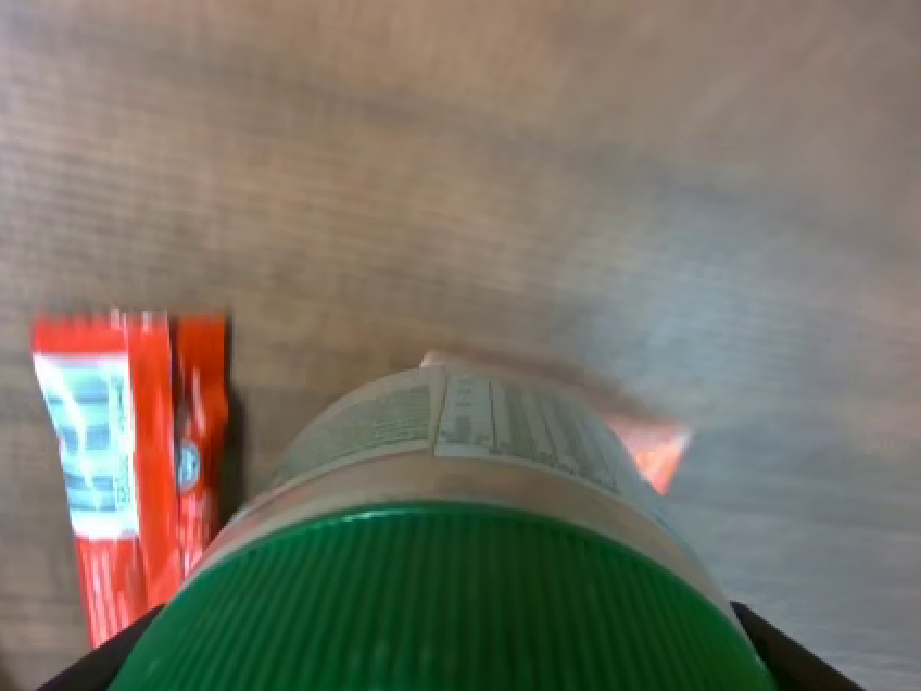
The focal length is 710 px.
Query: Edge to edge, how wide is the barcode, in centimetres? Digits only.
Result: 1.4
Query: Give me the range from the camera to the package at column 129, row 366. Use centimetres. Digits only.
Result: 13.2
